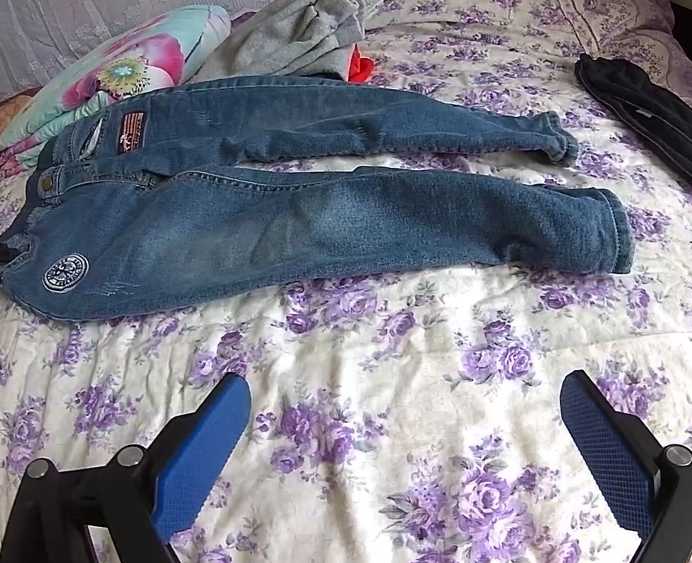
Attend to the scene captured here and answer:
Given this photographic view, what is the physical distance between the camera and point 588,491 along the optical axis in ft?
0.443

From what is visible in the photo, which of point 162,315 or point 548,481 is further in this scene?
point 162,315

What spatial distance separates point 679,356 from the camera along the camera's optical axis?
0.536 ft

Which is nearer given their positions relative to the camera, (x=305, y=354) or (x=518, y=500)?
(x=518, y=500)

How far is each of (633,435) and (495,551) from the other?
10.4 centimetres

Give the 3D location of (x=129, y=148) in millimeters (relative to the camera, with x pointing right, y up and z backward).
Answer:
(-278, 159, -406)

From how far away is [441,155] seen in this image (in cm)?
33.4

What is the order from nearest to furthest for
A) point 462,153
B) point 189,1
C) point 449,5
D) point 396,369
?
point 396,369 → point 462,153 → point 449,5 → point 189,1

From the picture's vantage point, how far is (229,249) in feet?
0.903

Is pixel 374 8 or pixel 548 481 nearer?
pixel 548 481

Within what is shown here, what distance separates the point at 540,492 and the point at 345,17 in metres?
0.504

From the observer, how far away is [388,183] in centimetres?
25.7

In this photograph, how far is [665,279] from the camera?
0.660ft

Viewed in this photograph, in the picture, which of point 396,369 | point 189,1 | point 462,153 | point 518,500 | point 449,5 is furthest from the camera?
point 189,1

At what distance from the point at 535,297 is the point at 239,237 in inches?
8.36

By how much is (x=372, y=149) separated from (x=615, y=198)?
8.24 inches

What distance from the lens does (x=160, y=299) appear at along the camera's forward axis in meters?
0.255

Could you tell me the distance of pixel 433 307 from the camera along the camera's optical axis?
8.73 inches

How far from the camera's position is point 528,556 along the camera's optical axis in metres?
0.123

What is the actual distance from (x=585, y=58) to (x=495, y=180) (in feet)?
1.525

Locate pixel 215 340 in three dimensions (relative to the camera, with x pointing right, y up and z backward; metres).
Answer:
(-0.084, -0.037, -0.233)

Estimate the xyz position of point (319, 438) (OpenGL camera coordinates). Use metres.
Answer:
(-0.015, -0.077, -0.178)

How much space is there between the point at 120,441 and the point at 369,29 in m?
0.708
